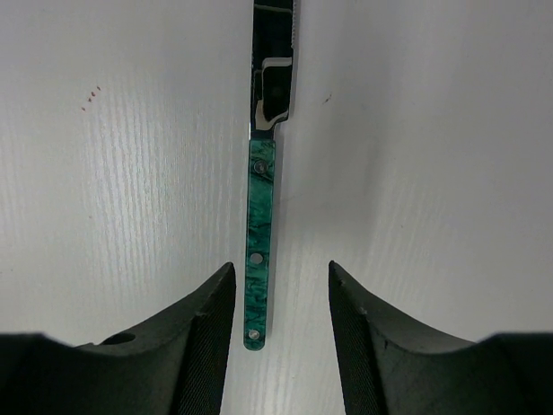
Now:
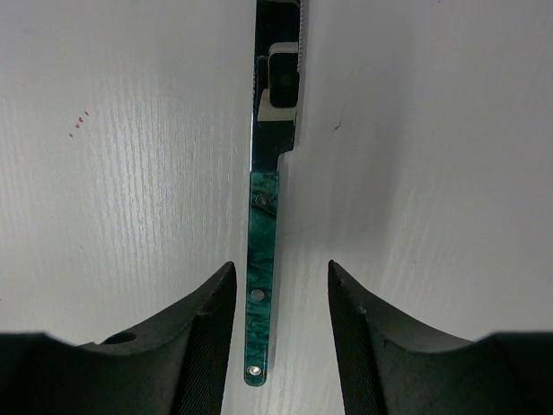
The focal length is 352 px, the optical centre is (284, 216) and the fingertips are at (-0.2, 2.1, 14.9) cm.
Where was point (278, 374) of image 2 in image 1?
[276, 339]
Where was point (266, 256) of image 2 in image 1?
[264, 220]
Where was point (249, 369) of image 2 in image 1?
[248, 333]
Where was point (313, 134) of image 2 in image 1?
[306, 106]
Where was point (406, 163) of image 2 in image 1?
[391, 133]
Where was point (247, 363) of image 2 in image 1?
[246, 327]
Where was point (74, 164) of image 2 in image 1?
[84, 136]
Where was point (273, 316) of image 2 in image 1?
[271, 280]
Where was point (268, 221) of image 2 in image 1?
[266, 187]
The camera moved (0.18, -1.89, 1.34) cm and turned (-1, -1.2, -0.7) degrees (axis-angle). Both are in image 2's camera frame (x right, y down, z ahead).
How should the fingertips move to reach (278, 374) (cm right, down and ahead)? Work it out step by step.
In image 1: (276, 339)
Lens distortion: small
Corrected for the turn = (276, 339) rotated by (1, 1.2, 0.7) degrees = (282, 332)
Disparity in y = 332 - 374 = -42 px
Pixels from centre = 332 - 216 = 116 px
Depth = (focal length * move down - pixels from centre * move ahead) / disparity = (352 * (-1.89) - 116 * 1.34) / (-42) = (-665.28 - 155.44) / (-42) = -820.72 / (-42) = 19.5 cm
Right of the camera = (x - centre x) * depth / focal length = (278 - 284) * 19.5 / 352 = -0.3 cm
Down from the camera = (y - centre y) * depth / focal length = (374 - 216) * 19.5 / 352 = 8.8 cm
Offset = (right, down, depth) - fingertips = (-0.3, 8.8, 19.5) - (-0.2, 2.1, 14.9) = (-0.1, 6.7, 4.6) cm
Would the fingertips close on that exact spot? no
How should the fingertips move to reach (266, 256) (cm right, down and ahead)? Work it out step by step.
In image 1: (264, 220)
Lens distortion: small
Corrected for the turn = (264, 220) rotated by (1, 1.2, 0.7) degrees = (271, 214)
Disparity in y = 214 - 256 = -42 px
Pixels from centre = 214 - 216 = -2 px
Depth = (focal length * move down - pixels from centre * move ahead) / disparity = (352 * (-1.89) - (-2) * 1.34) / (-42) = (-665.28 - (-2.68)) / (-42) = -662.6 / (-42) = 15.8 cm
Right of the camera = (x - centre x) * depth / focal length = (266 - 284) * 15.8 / 352 = -0.8 cm
Down from the camera = (y - centre y) * depth / focal length = (256 - 216) * 15.8 / 352 = 1.8 cm
Offset = (right, down, depth) - fingertips = (-0.8, 1.8, 15.8) - (-0.2, 2.1, 14.9) = (-0.6, -0.3, 0.9) cm
Would the fingertips close on that exact spot? maybe
